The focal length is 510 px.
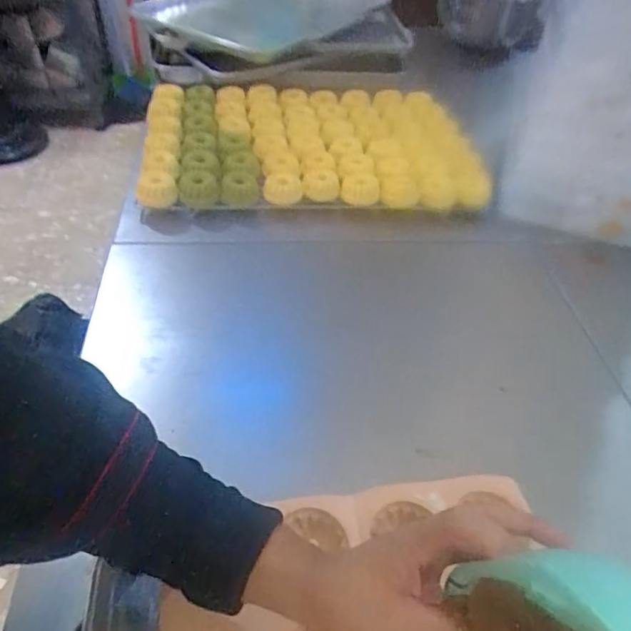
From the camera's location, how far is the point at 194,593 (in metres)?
0.352

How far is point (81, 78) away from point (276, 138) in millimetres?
1367

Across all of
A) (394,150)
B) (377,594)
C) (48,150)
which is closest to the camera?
(377,594)

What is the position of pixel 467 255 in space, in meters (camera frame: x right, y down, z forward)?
(0.230, -0.090, 0.769)

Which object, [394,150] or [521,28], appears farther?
[521,28]

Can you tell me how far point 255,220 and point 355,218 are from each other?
0.155 metres

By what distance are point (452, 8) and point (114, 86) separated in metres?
1.216

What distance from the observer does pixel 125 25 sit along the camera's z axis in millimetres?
1850

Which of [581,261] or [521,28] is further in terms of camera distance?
[521,28]

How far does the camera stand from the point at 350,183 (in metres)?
0.807

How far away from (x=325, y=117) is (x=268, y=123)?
0.384 feet

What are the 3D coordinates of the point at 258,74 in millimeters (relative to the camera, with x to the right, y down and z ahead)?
(-103, -431, 913)

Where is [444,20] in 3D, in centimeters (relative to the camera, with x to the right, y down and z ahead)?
(34.4, -78.9, 136.6)

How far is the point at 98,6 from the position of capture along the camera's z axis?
1887 millimetres

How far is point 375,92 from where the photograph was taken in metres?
1.144

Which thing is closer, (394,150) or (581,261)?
(581,261)

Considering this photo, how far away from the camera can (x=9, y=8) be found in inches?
69.58

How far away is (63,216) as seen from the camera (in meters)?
1.660

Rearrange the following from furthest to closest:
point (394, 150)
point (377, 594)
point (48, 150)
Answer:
point (48, 150)
point (394, 150)
point (377, 594)

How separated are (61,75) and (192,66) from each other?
1.190 m

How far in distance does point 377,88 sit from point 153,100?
0.512 m

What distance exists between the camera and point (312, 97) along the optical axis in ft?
3.180

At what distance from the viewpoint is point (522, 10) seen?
4.582ft
